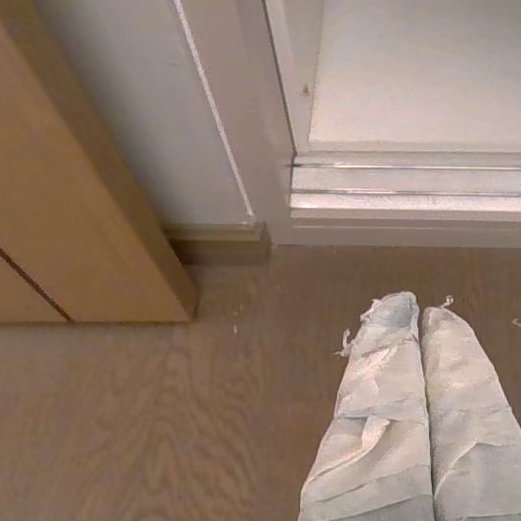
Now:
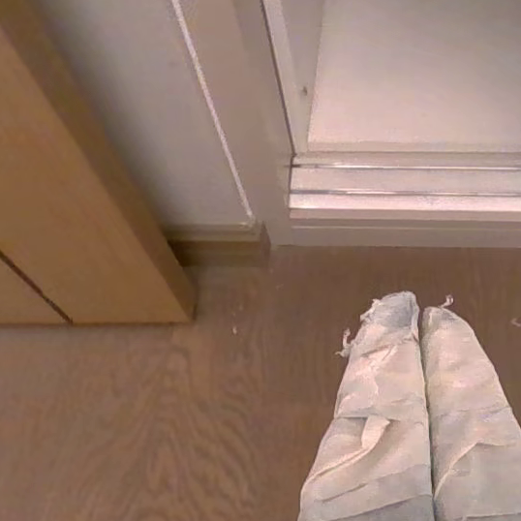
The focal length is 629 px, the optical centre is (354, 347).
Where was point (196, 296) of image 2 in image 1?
[197, 296]
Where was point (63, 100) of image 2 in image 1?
[65, 99]
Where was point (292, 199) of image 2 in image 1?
[294, 199]
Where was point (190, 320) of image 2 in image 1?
[191, 319]
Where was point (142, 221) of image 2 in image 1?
[144, 220]
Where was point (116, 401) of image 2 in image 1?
[117, 400]
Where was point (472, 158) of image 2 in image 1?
[473, 158]
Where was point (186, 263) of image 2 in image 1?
[187, 262]
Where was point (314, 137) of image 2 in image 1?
[315, 137]
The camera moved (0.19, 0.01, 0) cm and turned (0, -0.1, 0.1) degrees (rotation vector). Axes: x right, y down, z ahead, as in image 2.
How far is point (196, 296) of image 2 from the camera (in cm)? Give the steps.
In image 1: (197, 296)
Lens distortion: small
Corrected for the turn = (197, 296) rotated by (0, 0.1, -0.1) degrees = (198, 296)
Shift in x = 198 - 196 = 2 px, too small to triangulate
Depth ≈ 83.3 cm
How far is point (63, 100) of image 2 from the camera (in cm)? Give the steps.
In image 1: (65, 99)
Lens distortion: small
Corrected for the turn = (65, 99) rotated by (0, 0.1, -0.1) degrees = (66, 100)
Shift in x = 66 - 63 = 3 px, too small to triangulate
Depth ≈ 49.0 cm
